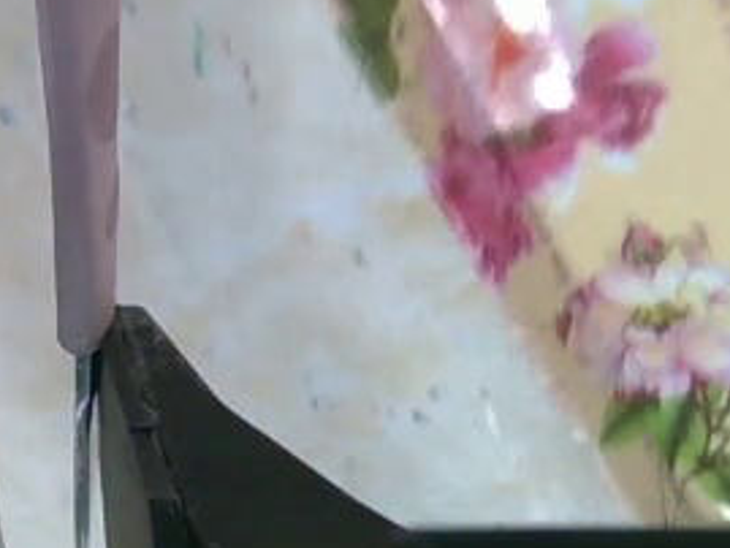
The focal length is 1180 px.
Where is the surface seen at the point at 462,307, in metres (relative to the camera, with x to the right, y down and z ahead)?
(0.018, 0.006, 0.249)

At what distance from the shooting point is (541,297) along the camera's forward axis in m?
0.232

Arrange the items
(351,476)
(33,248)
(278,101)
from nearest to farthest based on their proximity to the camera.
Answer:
(278,101) → (33,248) → (351,476)

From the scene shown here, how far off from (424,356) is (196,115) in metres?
0.071

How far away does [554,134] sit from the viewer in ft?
0.720

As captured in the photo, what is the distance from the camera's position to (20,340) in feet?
0.874

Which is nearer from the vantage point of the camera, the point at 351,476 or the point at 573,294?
the point at 573,294

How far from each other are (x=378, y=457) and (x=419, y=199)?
0.069 metres

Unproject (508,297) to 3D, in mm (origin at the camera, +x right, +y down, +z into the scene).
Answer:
(24, 4, 225)

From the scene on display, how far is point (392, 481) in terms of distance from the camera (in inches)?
11.03

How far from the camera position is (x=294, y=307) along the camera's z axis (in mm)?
253

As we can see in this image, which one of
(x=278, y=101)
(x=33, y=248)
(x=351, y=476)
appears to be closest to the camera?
(x=278, y=101)

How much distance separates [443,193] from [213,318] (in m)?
0.068

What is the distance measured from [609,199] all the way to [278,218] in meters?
0.061

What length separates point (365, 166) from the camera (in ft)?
0.757

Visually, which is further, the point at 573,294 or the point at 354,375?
the point at 354,375

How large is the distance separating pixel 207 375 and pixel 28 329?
4.2 cm

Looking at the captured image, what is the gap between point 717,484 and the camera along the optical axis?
266mm

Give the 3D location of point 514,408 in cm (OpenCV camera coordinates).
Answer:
(2.9, 2.7, 26.3)

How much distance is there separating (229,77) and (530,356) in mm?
84

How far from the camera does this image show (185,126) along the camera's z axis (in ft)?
0.749

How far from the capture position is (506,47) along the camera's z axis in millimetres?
210
